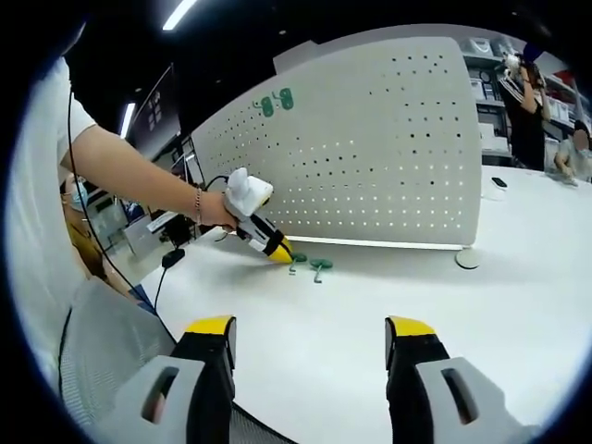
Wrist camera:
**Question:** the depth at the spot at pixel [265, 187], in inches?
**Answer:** Around 13.3 inches.

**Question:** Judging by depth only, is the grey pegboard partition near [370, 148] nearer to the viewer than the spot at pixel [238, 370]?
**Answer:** No.

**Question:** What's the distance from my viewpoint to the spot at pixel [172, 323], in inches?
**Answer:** Around 11.2 inches.

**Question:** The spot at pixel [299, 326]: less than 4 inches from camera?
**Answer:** No.

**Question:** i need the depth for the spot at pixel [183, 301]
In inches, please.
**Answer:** Around 13.7 inches.

